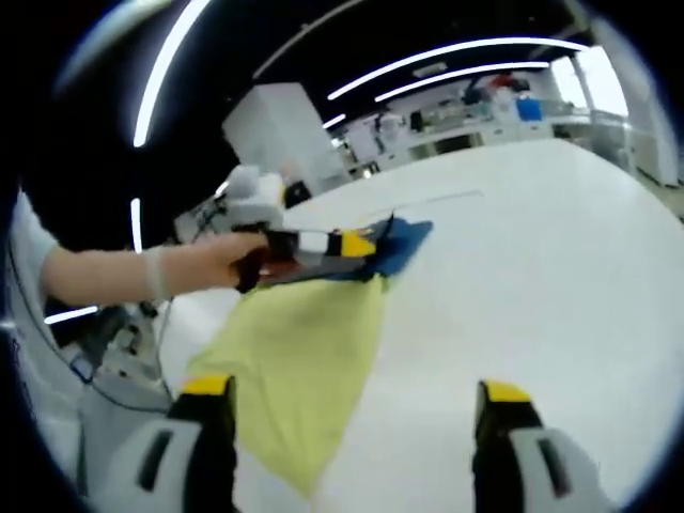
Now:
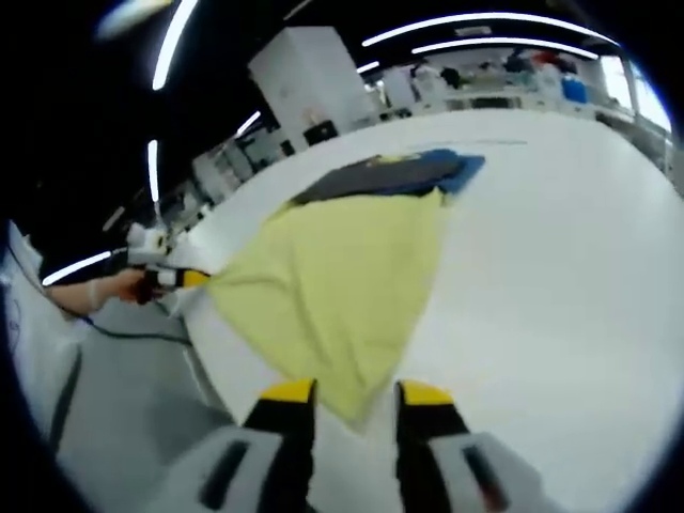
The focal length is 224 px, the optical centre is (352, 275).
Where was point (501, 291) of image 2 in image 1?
[430, 380]
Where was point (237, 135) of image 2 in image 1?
[216, 195]
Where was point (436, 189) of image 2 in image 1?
[377, 275]
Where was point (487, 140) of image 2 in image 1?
[440, 197]
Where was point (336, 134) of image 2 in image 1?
[308, 194]
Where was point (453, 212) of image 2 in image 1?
[395, 294]
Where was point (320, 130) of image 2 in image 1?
[293, 191]
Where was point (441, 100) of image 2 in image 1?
[405, 149]
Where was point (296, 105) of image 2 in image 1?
[269, 165]
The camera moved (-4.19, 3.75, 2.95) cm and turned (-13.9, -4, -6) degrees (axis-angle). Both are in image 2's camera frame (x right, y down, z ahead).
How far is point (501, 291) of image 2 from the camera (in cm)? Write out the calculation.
In image 1: (430, 380)
Lens distortion: too large to triangulate
Depth ≈ 13.4 cm
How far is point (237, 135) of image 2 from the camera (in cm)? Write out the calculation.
In image 1: (216, 195)
Lens distortion: too large to triangulate
Depth ≈ 443.8 cm
